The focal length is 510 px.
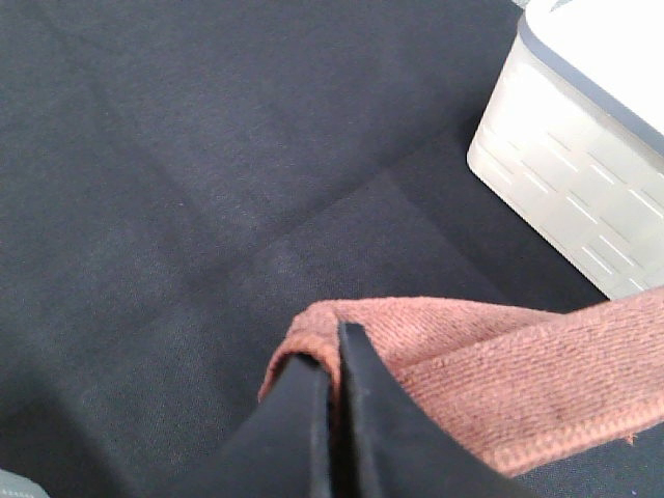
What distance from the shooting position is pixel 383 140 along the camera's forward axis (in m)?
0.653

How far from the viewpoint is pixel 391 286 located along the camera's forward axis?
0.554m

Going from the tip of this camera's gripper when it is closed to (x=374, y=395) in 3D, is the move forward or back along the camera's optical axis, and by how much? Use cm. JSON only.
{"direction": "back", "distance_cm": 3.6}

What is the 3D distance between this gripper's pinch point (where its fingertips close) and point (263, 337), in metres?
0.404

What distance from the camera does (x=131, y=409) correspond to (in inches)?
18.31

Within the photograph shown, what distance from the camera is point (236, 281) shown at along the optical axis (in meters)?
0.536

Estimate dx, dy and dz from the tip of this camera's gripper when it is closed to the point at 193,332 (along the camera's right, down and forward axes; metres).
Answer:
(-0.134, 0.073, 0.384)

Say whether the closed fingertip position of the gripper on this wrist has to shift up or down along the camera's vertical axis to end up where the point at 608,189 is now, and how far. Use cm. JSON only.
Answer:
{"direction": "up", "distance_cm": 6.7}

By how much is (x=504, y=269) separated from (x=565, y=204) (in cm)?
9.4

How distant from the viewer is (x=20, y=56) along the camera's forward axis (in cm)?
65.3

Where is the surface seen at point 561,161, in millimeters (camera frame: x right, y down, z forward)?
(237, -66, 528)

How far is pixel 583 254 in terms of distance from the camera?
1.865 feet

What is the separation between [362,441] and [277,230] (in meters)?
0.504

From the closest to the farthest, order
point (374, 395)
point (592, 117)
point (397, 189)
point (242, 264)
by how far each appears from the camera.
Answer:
point (374, 395) → point (592, 117) → point (242, 264) → point (397, 189)

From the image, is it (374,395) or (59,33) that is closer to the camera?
(374,395)

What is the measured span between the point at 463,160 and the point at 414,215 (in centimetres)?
11.0

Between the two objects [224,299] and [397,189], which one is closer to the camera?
[224,299]

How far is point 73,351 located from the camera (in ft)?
1.587

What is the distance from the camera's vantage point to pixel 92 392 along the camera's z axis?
1.535 feet

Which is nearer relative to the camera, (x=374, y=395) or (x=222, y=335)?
(x=374, y=395)

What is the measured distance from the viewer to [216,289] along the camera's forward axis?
52.9cm

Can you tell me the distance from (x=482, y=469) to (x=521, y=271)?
0.551 meters

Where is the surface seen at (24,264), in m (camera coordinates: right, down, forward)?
(-0.307, 0.038, 0.520)

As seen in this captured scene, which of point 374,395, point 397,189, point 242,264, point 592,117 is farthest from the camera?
point 397,189

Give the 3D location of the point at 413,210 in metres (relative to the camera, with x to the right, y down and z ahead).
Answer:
(0.099, -0.019, 0.606)

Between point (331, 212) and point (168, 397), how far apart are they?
10.17 inches

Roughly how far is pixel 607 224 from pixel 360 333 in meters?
0.493
